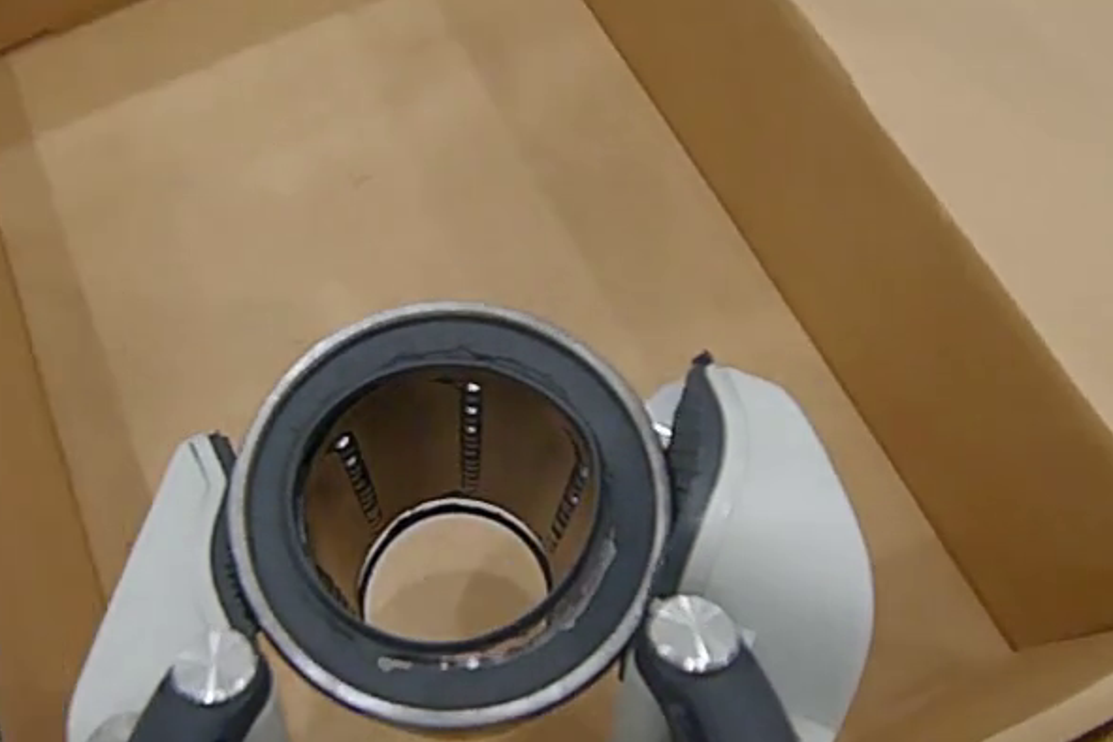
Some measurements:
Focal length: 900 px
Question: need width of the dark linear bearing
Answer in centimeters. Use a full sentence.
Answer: From the image, the width of the dark linear bearing is estimated at 5.1 centimetres.

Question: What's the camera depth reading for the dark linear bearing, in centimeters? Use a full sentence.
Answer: The camera's distance to the dark linear bearing comes out to 11.5 centimetres.

